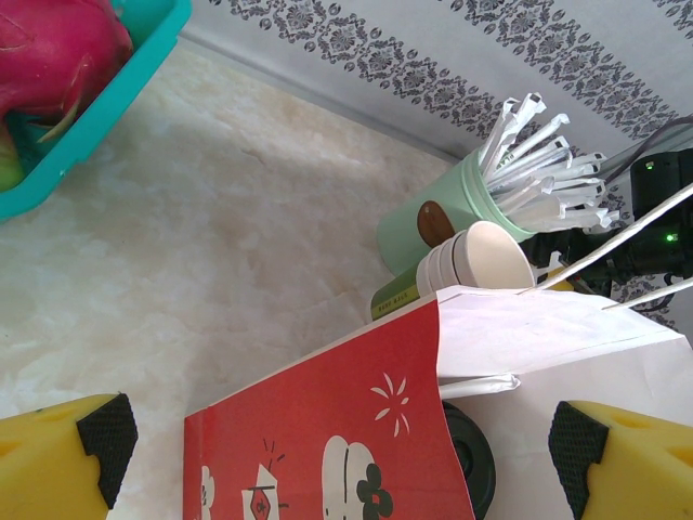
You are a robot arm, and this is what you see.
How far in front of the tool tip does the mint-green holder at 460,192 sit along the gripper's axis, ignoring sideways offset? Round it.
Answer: 13 in ahead.
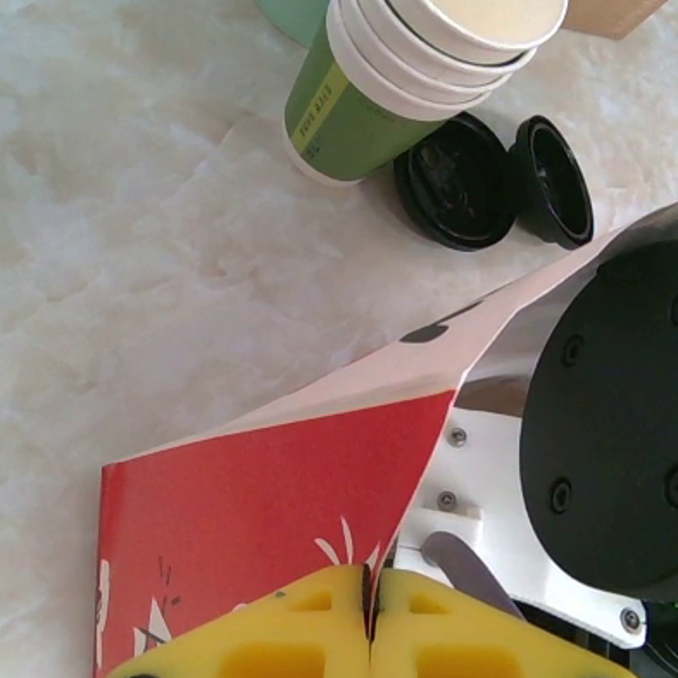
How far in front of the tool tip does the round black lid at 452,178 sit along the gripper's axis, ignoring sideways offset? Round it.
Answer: 14 in ahead.
